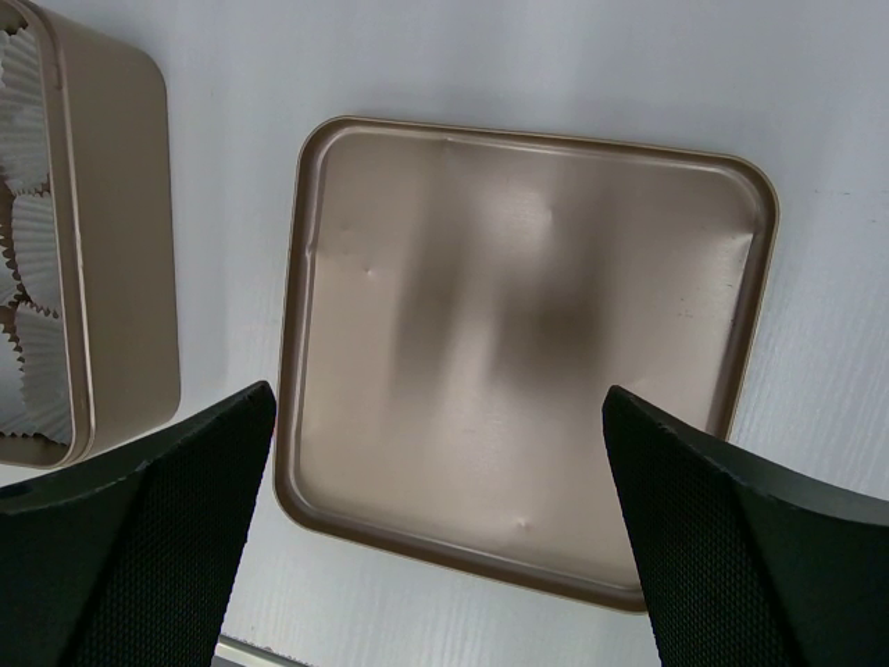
How much is the width of the flat brown square lid? (in mm) Leave out the unit.
Answer:
193
From where this photo was taken, how far away is the flat brown square lid? (in mm) Leave out the unit.
Answer:
219
